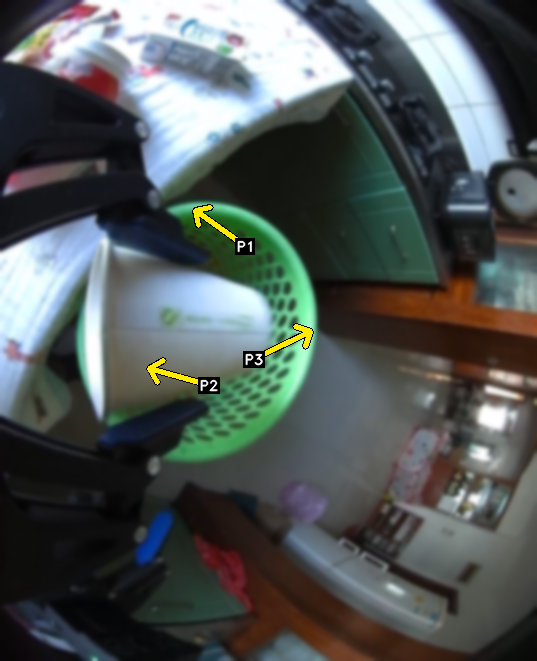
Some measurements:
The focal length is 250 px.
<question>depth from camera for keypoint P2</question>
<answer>78 mm</answer>
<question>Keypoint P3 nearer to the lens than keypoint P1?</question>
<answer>no</answer>
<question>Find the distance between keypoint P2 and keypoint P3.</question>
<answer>261 mm</answer>
